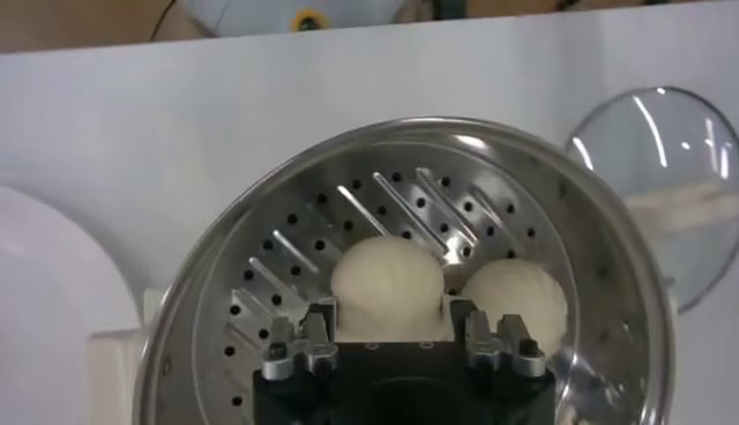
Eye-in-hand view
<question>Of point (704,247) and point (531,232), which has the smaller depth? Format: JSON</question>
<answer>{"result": "point (531,232)"}</answer>
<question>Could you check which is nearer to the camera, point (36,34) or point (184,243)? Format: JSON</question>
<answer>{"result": "point (184,243)"}</answer>
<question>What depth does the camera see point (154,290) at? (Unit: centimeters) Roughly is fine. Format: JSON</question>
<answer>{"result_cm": 25}</answer>
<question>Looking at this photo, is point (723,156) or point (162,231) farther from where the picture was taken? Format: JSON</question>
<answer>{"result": "point (723,156)"}</answer>
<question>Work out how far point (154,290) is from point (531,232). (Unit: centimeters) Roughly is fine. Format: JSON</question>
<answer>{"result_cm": 26}</answer>
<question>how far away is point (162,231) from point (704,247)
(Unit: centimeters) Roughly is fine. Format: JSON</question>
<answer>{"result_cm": 64}</answer>
